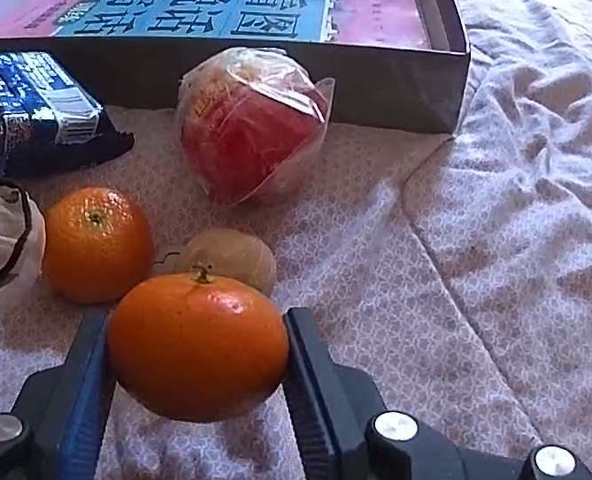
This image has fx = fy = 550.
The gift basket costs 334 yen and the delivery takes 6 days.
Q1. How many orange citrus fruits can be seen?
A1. There are two orange citrus fruits.

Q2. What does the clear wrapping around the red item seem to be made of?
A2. Thin clear plastic

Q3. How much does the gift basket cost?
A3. 334 yen

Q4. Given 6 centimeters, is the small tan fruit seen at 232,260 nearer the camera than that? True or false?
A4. False.

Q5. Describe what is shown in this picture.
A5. A dark two-fingered gripper holds an orange citrus fruit above a patterned cloth, with another orange fruit, a round tan item, a red item in clear wrapping, a dark blue packet and part of a box nearby.

